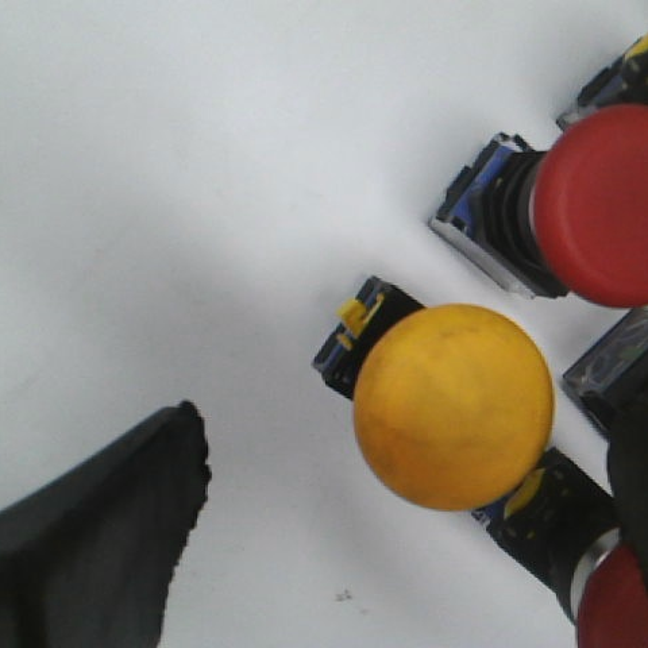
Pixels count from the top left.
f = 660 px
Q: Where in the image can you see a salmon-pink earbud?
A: not visible
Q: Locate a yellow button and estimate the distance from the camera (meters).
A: (452, 405), 0.119 metres
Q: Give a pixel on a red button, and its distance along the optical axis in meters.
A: (625, 201), 0.124 metres
